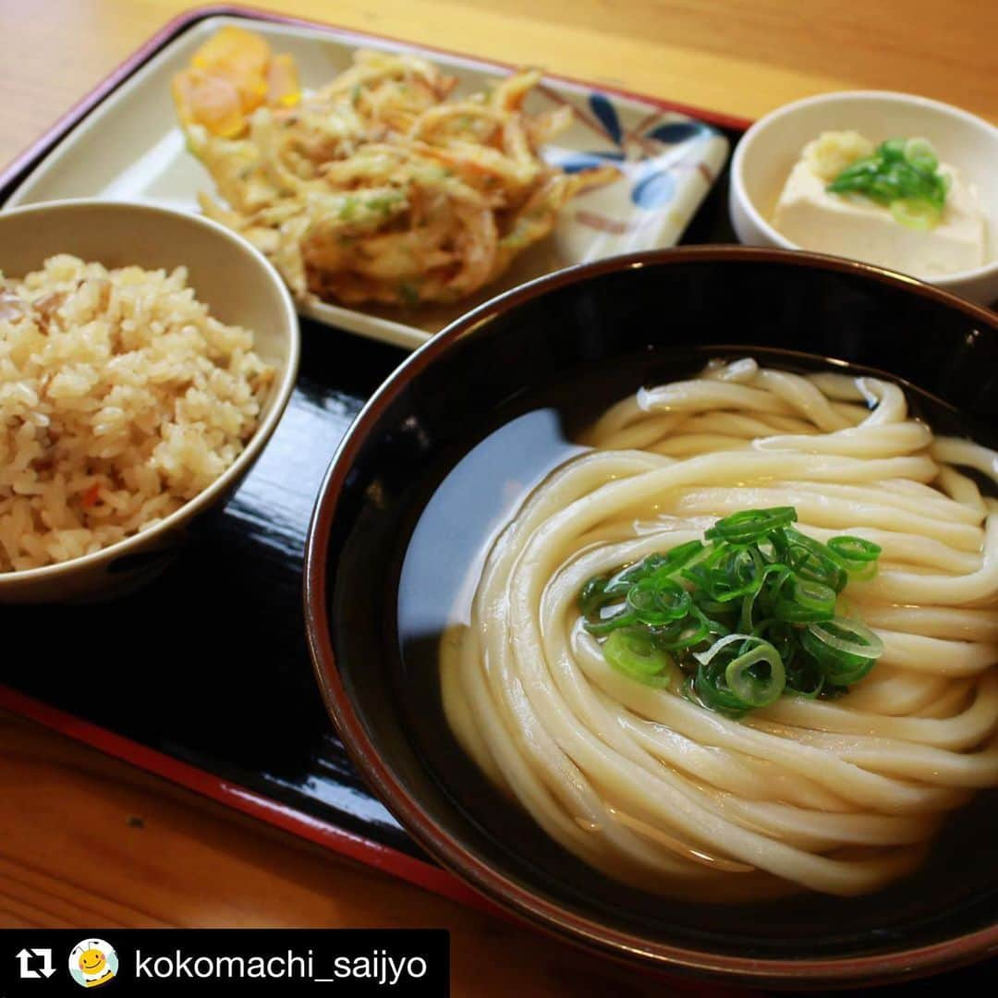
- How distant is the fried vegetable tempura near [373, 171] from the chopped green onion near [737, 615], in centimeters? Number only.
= 19.2
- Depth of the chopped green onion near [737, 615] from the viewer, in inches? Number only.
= 12.8
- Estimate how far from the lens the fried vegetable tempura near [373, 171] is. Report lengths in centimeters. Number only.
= 44.6
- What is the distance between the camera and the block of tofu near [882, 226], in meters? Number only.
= 0.433
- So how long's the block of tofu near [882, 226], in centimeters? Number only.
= 6.0
